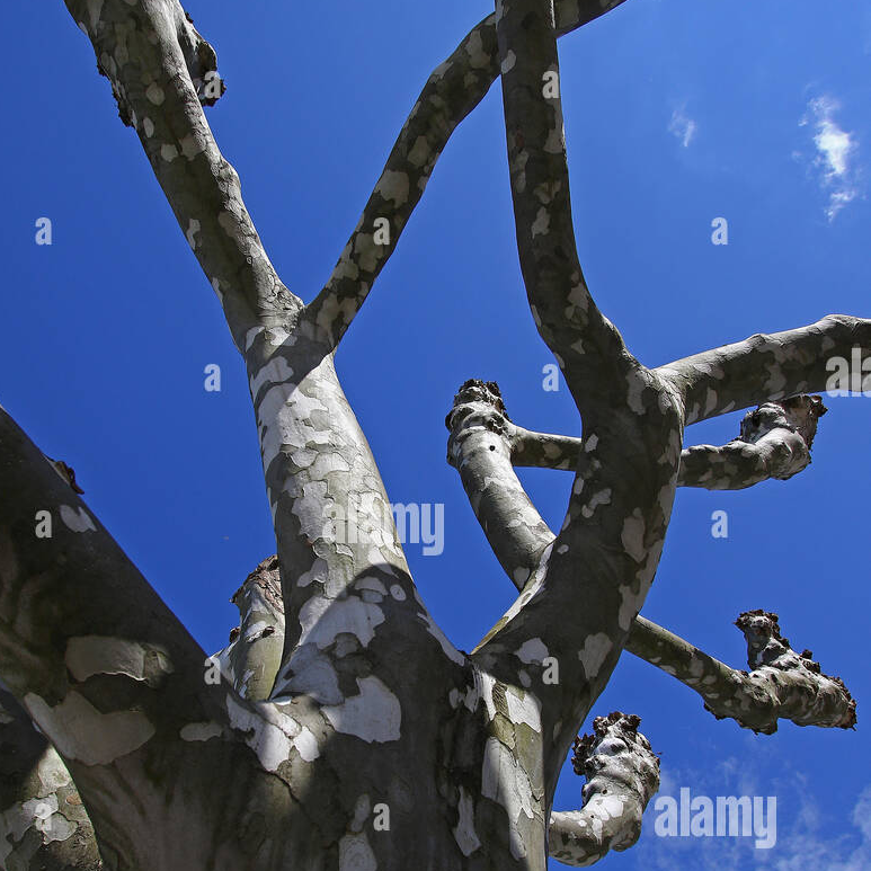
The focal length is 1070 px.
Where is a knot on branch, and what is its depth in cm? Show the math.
Location: (618, 773)
Endpoints: (610, 713), (629, 847)
Size in pixels = sqrt((629 - 610)^2 + (847 - 713)^2) = 135 px
True size ≈ 19.6 cm
Depth = focal length * true size / size in pixels = 1070 * 19.6 / 135 = 155.3 cm
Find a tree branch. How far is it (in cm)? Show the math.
Location: (646, 638)
Endpoints: (449, 421), (853, 713)
Size in pixels = sqrt((853 - 449)^2 + (713 - 421)^2) = 498 px
True size ≈ 72.6 cm
Depth = focal length * true size / size in pixels = 1070 * 72.6 / 498 = 156.0 cm
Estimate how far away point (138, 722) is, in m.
0.612
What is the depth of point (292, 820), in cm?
63.7
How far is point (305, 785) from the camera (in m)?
0.653
